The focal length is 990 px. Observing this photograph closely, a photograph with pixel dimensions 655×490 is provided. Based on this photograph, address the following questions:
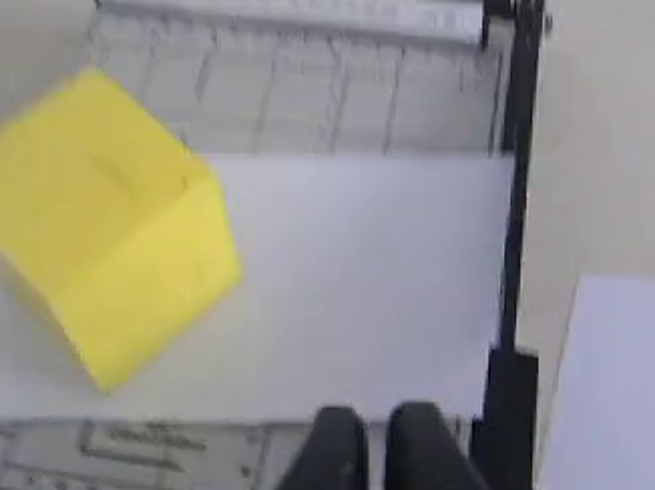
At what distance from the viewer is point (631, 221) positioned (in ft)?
1.343

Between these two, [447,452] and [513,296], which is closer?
[447,452]

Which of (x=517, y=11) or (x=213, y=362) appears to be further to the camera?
(x=517, y=11)

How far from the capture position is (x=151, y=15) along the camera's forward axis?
43.4 centimetres

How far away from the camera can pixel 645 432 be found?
0.360m

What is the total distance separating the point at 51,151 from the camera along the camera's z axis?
0.322 meters

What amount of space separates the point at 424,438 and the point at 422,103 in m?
0.307

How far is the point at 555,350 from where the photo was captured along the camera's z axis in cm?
38.1

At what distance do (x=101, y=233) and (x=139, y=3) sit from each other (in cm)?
16.5

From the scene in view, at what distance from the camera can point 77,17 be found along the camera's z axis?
1.639 feet

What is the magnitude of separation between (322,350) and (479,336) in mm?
54

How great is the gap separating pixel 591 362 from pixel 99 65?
0.778 ft

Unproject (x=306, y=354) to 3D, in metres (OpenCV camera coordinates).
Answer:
(-0.007, 0.038, 0.342)

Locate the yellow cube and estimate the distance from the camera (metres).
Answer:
(99, 223), 0.304 metres

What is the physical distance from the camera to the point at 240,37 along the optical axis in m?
0.427

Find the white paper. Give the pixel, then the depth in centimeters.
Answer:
(348, 284), 35.5 centimeters

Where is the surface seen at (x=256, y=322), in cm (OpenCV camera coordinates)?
(-2.5, 2.7, 35.0)

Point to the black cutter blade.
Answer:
(517,193)

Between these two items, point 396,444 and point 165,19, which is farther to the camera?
point 165,19

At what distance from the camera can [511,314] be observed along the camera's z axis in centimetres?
33.6
